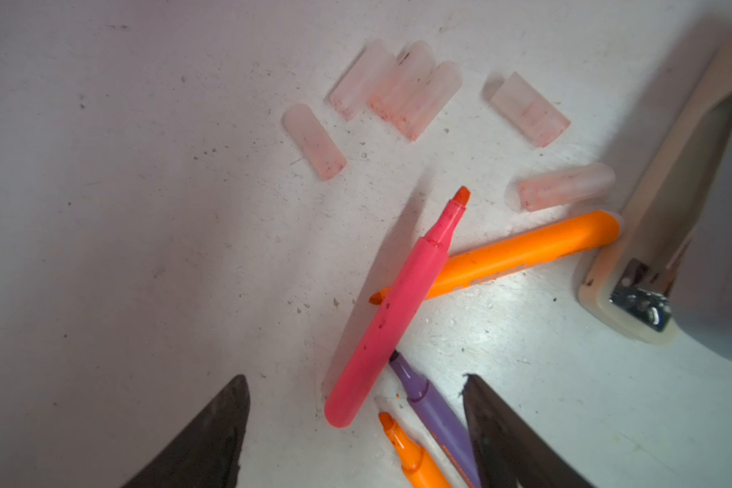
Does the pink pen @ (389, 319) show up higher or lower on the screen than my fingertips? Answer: Higher
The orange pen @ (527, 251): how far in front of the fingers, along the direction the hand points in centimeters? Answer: 5.0 centimeters
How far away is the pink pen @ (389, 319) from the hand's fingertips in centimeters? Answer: 4.0 centimeters
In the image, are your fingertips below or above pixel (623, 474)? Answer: Above
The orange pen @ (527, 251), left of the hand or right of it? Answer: Right
